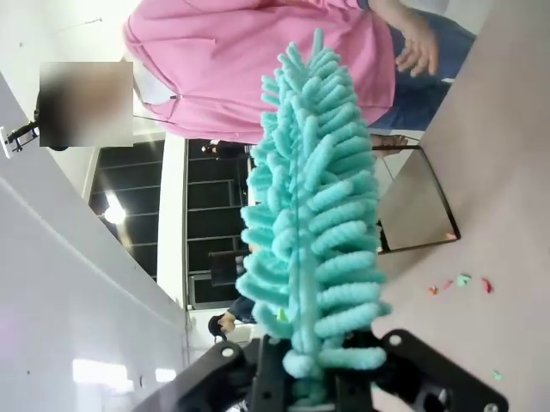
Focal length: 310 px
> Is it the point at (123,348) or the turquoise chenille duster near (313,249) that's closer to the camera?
Going with the turquoise chenille duster near (313,249).
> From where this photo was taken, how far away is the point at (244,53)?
That's 54.0 centimeters.
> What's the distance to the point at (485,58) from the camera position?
About 33.2 centimeters from the camera.
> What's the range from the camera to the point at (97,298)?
Depth: 259.4 centimeters.
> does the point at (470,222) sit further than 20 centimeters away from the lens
yes
